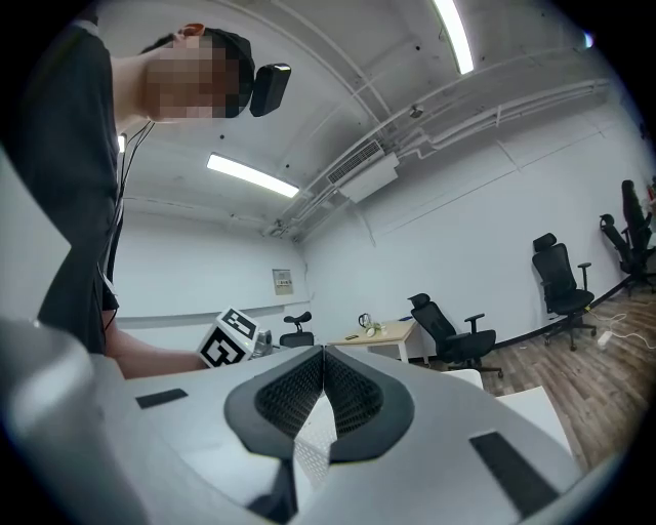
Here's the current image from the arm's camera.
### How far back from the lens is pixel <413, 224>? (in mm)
Approximately 2145 mm

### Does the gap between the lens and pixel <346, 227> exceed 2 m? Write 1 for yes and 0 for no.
1

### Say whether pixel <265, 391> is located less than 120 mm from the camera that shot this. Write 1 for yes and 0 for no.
1

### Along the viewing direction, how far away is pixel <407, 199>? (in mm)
Approximately 2201 mm

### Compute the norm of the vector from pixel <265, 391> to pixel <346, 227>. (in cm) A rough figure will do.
Approximately 310 cm

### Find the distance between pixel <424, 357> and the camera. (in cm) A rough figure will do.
Approximately 184 cm

